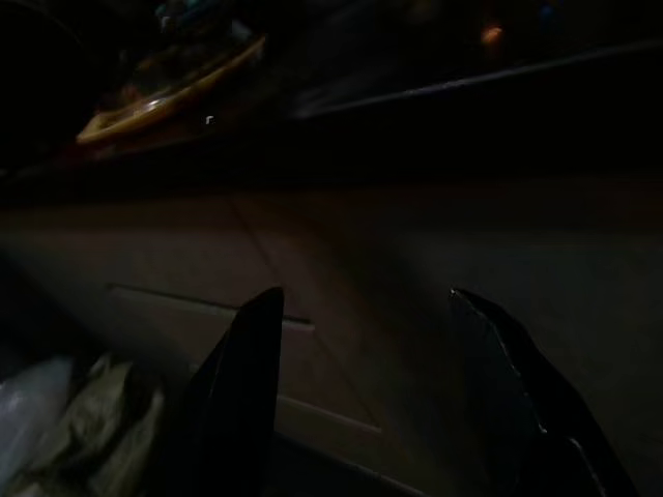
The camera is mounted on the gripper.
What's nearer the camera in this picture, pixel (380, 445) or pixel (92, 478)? pixel (380, 445)
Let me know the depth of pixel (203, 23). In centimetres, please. approximately 38.5 centimetres
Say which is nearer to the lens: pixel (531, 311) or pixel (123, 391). pixel (531, 311)
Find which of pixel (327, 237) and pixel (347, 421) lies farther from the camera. pixel (347, 421)
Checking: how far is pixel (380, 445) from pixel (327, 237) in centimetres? approximately 43.3 centimetres
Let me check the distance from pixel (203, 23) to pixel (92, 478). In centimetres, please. approximately 78.7 centimetres
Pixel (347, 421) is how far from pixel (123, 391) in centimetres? approximately 49.5 centimetres
